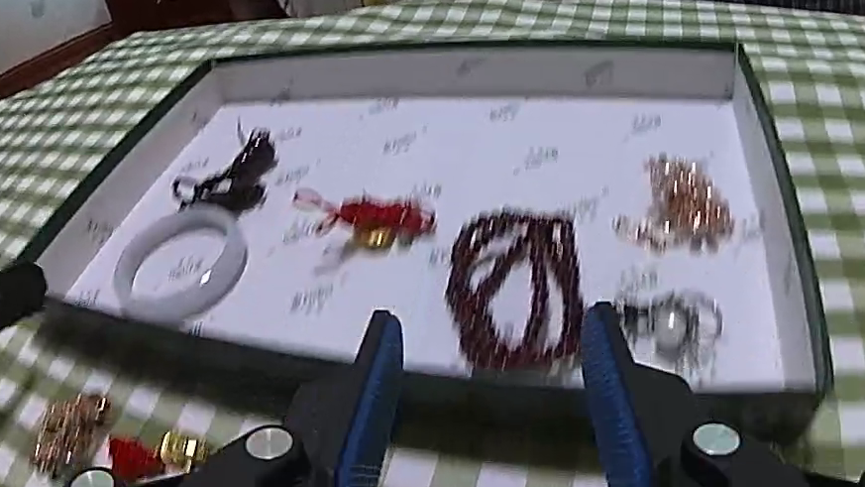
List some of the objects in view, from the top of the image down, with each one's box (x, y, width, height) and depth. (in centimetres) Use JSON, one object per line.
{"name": "black cord", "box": [172, 130, 104, 84], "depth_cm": 29.3}
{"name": "red cord ornament", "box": [295, 189, 141, 62], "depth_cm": 26.0}
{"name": "white bangle bracelet", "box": [113, 203, 135, 121], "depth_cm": 24.4}
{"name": "dark red bead necklace", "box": [446, 211, 138, 160], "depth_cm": 24.7}
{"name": "silver bracelet", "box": [615, 291, 108, 75], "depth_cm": 19.2}
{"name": "red gold charm", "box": [159, 431, 52, 42], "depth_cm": 17.9}
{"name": "red cord ornament", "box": [108, 437, 57, 47], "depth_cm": 17.4}

